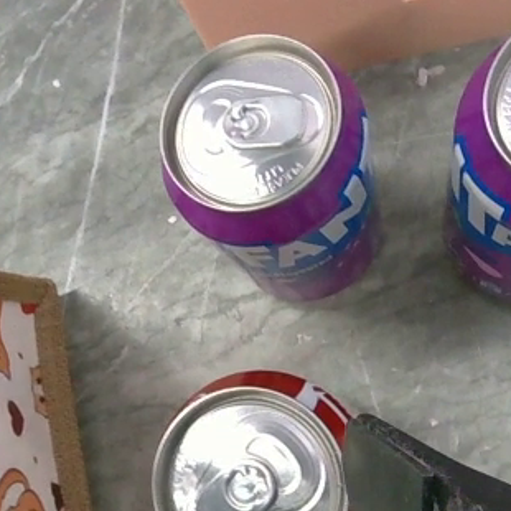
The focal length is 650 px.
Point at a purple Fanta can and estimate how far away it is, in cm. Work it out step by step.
Pixel: (264, 131)
Endpoints: (166, 180), (369, 157)
Span in the image = sqrt((369 - 166)^2 + (180 - 157)^2) = 204 px
Actual span ≈ 6.0 cm
Distance from the camera = focal length * actual span / span in the image = 650 * 6.0 / 204 = 19.1 cm
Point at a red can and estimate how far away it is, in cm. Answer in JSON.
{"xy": [249, 488], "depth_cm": 17.5}
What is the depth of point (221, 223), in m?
0.196
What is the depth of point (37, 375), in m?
0.304
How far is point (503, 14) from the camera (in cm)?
26.0
